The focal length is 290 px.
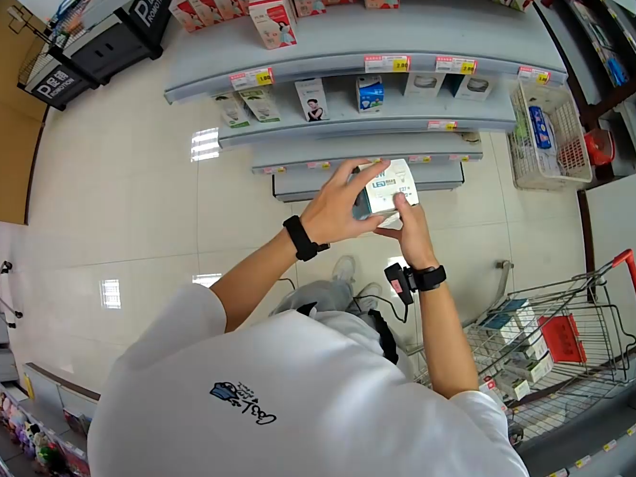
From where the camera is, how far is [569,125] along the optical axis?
45.47 inches

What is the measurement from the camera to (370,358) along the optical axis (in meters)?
0.409

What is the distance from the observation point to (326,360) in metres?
0.349

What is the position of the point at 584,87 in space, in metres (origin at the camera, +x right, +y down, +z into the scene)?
(1.804, -1.083, 1.181)

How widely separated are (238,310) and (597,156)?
2024 mm

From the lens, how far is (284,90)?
0.752m

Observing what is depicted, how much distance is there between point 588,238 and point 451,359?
1.679m

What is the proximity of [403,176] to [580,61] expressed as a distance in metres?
2.175

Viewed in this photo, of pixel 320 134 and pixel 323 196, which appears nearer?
pixel 323 196

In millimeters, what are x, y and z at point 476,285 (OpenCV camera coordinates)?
(807, 245, 1338)

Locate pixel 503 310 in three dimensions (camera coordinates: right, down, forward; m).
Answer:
(0.676, 0.270, 0.896)

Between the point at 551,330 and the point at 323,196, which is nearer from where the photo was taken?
the point at 323,196

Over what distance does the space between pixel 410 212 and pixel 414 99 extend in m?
0.504

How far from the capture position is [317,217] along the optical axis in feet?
1.358

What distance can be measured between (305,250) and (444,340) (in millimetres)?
262

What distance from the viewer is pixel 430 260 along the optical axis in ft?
1.410

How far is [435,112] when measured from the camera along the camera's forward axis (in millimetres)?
756

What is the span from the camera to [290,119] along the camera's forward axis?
2.588 ft

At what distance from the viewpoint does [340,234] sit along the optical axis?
1.366 feet

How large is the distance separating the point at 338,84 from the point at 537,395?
1.323 metres
